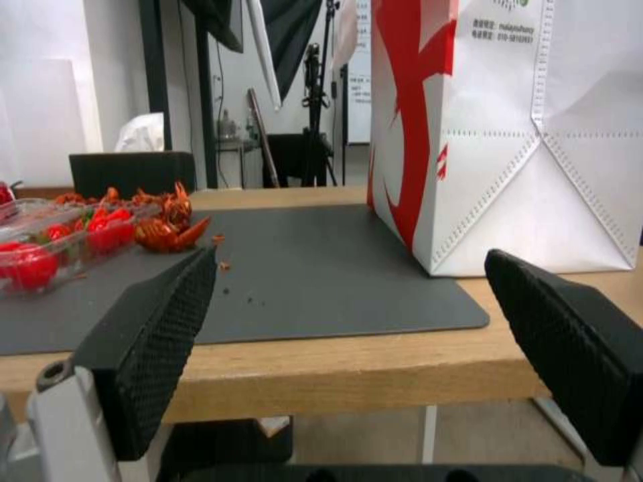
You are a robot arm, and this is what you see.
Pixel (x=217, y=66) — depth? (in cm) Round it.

252

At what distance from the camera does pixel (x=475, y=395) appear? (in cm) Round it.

18

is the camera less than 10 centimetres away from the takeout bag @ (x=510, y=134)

No.

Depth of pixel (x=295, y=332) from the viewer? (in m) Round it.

0.21

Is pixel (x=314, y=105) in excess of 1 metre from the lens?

Yes.

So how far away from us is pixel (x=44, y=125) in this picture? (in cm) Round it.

74

